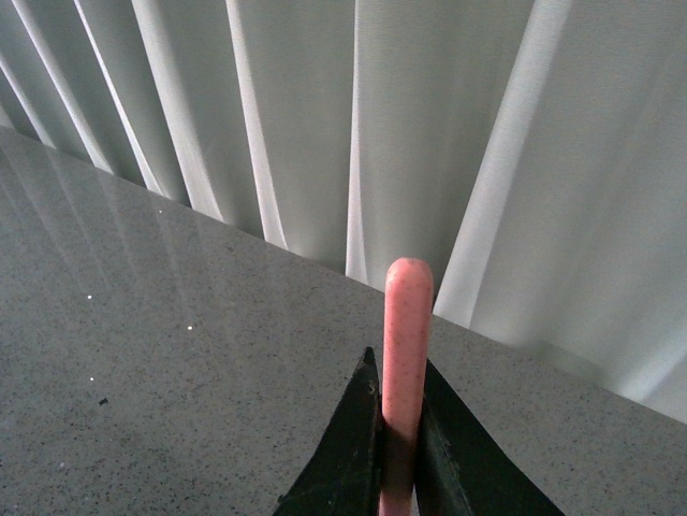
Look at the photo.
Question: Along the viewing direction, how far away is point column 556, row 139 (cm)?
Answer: 30.3 centimeters.

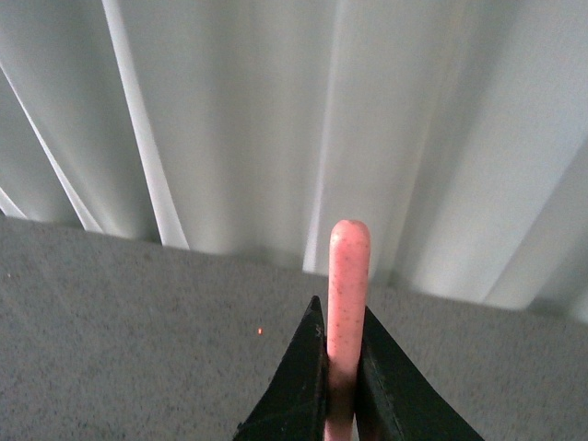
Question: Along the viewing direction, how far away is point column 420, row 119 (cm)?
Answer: 31.4 centimeters.

